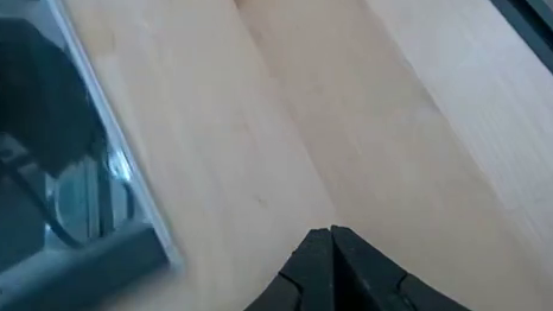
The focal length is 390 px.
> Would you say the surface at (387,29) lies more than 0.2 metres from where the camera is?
No
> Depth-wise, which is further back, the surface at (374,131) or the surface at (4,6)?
surface at (4,6)
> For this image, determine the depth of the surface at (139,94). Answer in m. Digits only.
0.130
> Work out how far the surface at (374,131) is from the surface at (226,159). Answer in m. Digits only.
0.049
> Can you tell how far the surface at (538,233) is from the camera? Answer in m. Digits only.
0.110
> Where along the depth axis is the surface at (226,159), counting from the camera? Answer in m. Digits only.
0.120
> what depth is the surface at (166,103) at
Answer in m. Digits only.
0.128
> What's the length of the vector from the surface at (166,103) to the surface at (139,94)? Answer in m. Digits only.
0.010
